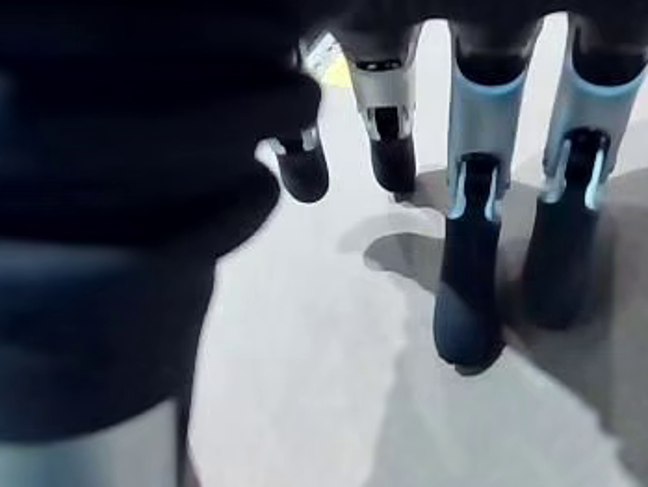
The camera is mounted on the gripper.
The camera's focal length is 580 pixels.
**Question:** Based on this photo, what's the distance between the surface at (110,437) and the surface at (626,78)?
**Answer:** It's about 9.7 cm.

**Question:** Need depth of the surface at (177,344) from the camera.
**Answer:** I'd estimate 6.9 cm.

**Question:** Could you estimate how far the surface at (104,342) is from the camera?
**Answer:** Close to 6.2 cm.

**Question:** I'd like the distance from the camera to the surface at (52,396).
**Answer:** About 6.4 cm from the camera.

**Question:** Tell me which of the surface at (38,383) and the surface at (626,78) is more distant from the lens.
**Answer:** Farther: the surface at (626,78)

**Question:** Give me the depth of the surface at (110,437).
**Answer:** Roughly 7.0 cm.

